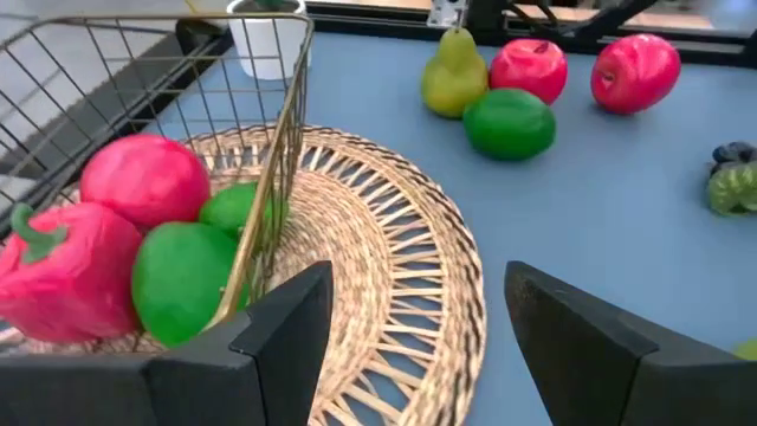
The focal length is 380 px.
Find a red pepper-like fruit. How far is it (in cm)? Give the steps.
Pixel: (69, 255)
Edge pixels: (70, 206), (70, 342)
Size in the image = 342 - 206 = 136 px
Physical size ≈ 8.0 cm
Distance from the camera = focal length * physical size / size in the image = 380 * 8.0 / 136 = 22.4 cm
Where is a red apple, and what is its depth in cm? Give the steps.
Pixel: (529, 65)
Edge pixels: (496, 58), (565, 77)
Size in the image = sqrt((565 - 496)^2 + (77 - 58)^2) = 72 px
Physical size ≈ 7.4 cm
Distance from the camera = focal length * physical size / size in the image = 380 * 7.4 / 72 = 39.1 cm
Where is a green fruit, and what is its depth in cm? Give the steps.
Pixel: (509, 120)
Edge pixels: (464, 124), (555, 124)
Size in the image = 555 - 464 = 91 px
Physical size ≈ 8.3 cm
Distance from the camera = focal length * physical size / size in the image = 380 * 8.3 / 91 = 34.7 cm
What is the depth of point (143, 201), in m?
0.25
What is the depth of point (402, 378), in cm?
22.5
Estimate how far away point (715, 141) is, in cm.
39.8
